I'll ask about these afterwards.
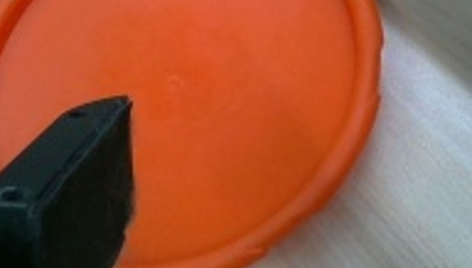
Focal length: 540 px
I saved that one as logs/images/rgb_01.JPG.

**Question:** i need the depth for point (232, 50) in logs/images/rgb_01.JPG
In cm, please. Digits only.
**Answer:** 19.3

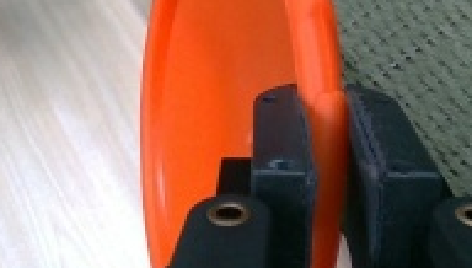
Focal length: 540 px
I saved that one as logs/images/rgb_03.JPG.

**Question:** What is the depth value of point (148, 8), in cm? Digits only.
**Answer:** 44.4

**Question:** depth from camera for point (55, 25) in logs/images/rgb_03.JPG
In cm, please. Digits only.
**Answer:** 46.5

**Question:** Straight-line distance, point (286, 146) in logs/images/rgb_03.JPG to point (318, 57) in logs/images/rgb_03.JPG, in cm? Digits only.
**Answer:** 2.0

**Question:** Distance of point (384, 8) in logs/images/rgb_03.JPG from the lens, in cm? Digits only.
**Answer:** 38.2

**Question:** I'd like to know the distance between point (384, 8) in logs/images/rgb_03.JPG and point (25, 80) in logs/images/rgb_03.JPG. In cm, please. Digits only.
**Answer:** 29.6

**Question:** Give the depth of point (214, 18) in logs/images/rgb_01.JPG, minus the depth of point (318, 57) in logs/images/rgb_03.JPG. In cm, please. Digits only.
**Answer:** 10.7

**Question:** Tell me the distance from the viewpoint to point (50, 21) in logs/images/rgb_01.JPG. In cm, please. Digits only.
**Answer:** 20.8

